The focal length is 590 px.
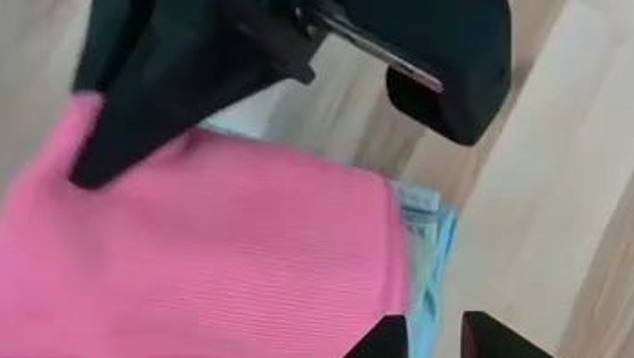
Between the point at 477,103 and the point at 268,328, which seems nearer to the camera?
the point at 477,103

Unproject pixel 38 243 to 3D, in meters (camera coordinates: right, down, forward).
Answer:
(-0.087, 0.021, 0.192)

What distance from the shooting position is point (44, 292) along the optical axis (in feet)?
0.631

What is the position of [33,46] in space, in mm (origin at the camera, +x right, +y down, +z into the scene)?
(-166, -77, 373)

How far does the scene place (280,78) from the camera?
7.82 inches

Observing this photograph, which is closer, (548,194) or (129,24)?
(129,24)

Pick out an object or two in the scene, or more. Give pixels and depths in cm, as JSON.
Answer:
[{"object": "pink towel", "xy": [192, 259], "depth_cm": 19.3}]

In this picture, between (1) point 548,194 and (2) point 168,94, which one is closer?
(2) point 168,94

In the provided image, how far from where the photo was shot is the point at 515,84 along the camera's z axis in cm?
36.4

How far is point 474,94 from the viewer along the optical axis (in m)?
0.143

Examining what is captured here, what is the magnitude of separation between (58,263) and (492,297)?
25.1 cm

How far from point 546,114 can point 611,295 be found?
4.79 inches

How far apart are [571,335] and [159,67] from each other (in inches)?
11.64

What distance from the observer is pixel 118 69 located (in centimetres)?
18.4

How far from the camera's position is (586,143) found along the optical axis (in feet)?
1.176

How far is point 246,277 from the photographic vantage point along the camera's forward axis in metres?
0.192

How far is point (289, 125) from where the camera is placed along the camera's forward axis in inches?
14.34

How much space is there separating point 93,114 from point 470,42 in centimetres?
11.5
